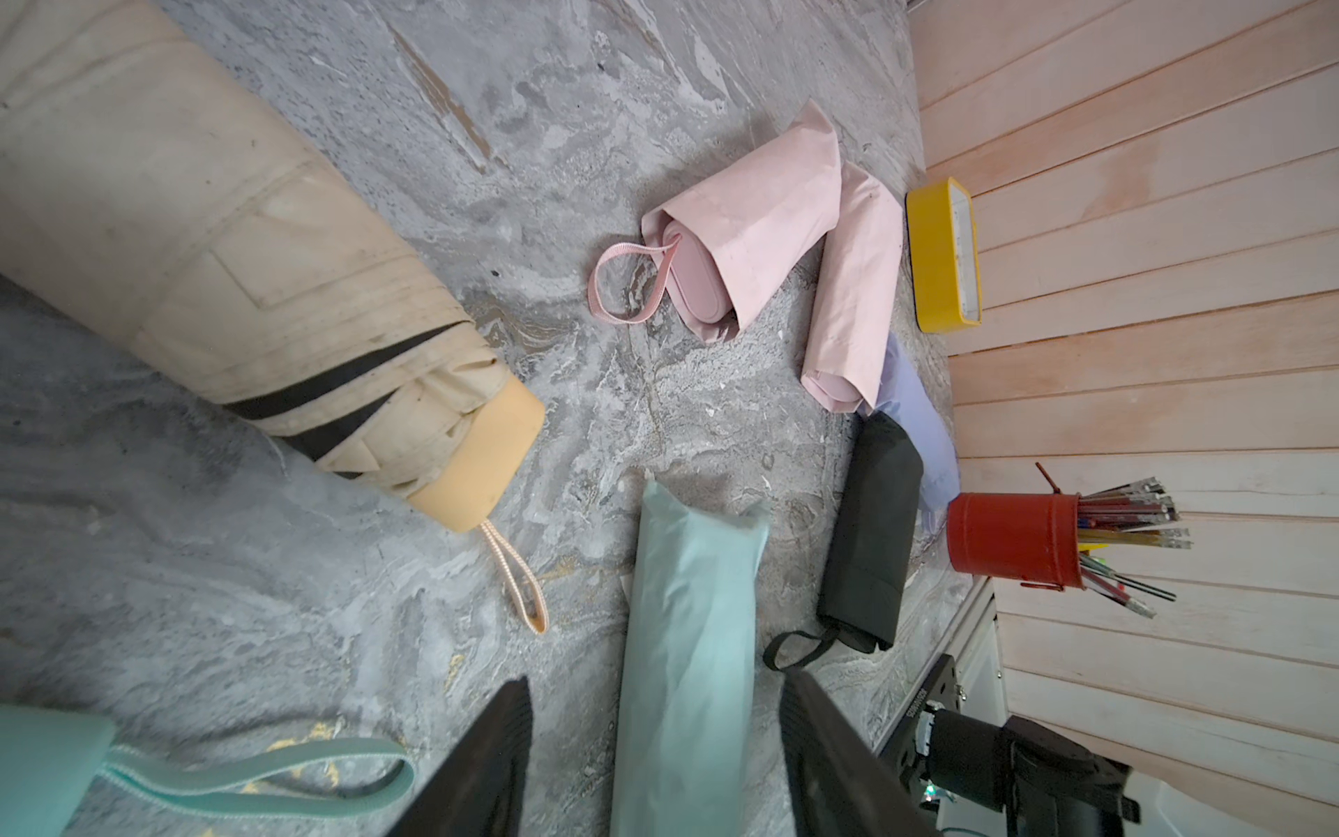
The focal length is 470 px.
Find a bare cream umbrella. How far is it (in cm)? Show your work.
Location: (255, 254)
Edge pixels: (215, 402), (355, 193)
Size in the image = √((355 - 215)² + (402 - 193)²) = 252 px
True size ≈ 6.0 cm
Depth = focal length × true size / size in the image = 470 × 6.0 / 252 = 11.2 cm
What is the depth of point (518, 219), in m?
0.196
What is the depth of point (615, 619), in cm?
21.8
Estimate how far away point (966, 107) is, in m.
0.584
